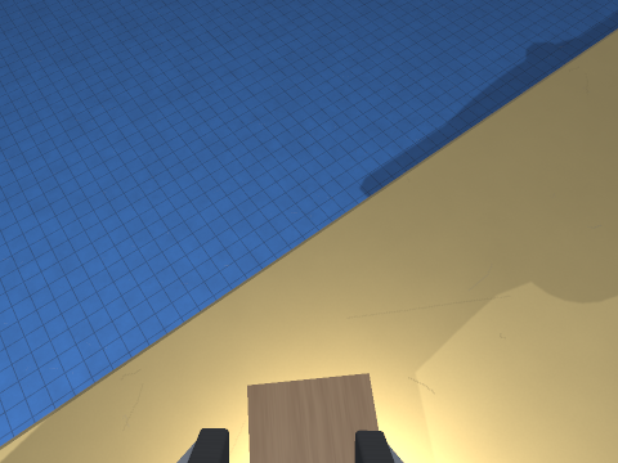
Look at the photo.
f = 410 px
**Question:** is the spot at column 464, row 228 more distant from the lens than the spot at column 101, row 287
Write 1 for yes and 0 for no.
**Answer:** 0

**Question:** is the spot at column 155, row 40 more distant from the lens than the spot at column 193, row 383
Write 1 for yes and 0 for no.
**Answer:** 1

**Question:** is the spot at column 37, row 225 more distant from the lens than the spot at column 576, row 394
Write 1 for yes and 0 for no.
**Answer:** 1

